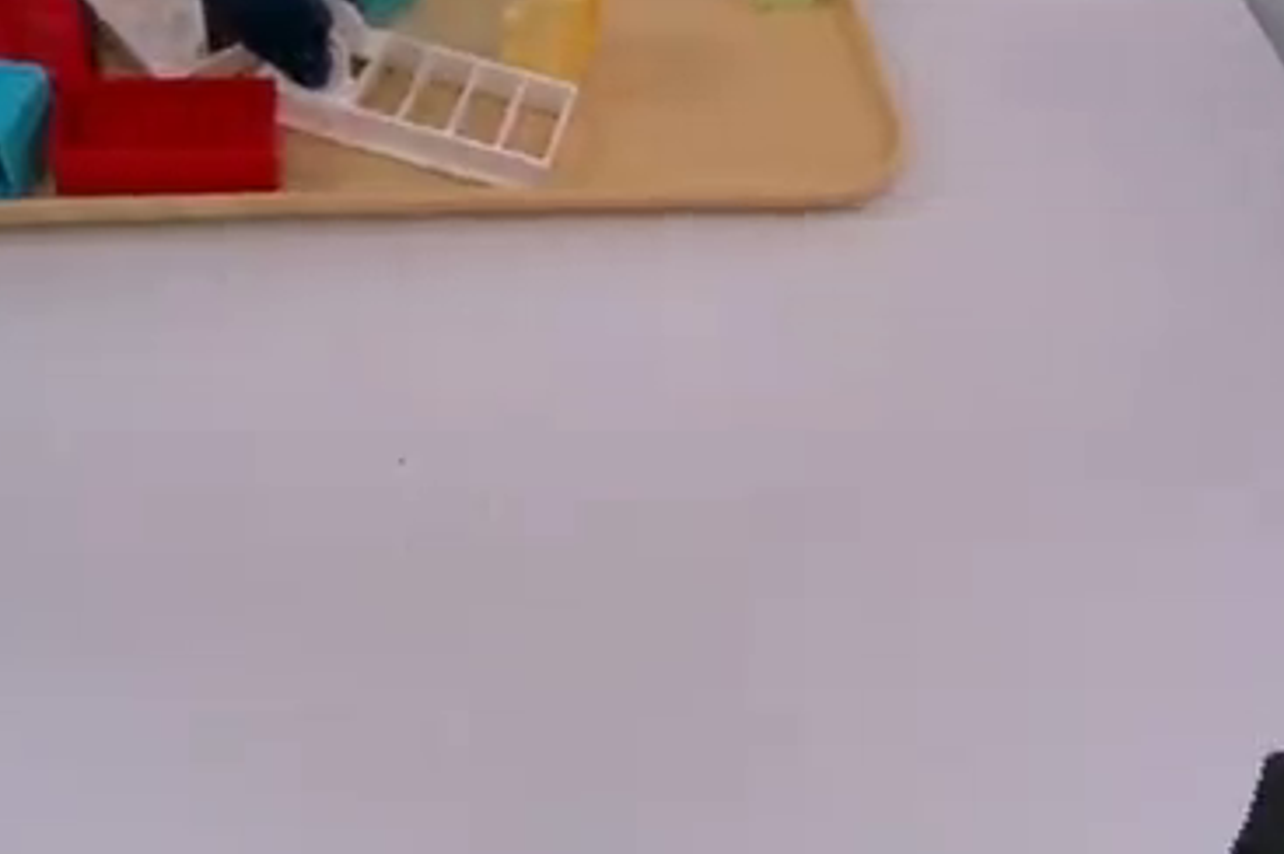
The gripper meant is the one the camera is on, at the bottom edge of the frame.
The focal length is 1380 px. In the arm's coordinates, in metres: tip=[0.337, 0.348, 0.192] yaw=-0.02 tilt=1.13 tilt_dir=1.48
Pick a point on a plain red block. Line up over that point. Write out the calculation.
Plain red block: at (127, 134)
Going straight down, the gripper lands: below the picture
Gap right in the picture ≈ -0.107 m
Gap up in the picture ≈ 0.261 m
Picture right, in the arm's axes = (cos(yaw), sin(yaw)) = (cos(-0.02), sin(-0.02)) = (1.000, -0.020)
Picture up, in the arm's axes = (-sin(yaw), cos(yaw)) = (0.020, 1.000)
Move = gap right × picture right + gap up × picture up = -0.107 × (1.000, -0.020) + 0.261 × (0.020, 1.000) = (-0.102, 0.263) m
Target = tip + move = (0.337, 0.348) + (-0.102, 0.263) = (0.235, 0.611) m
Length of the move = √((-0.102)² + 0.263²) = 0.282 m
Lined up before moving (within 0.02 m)? 0.282 ≥ 0.02, so no
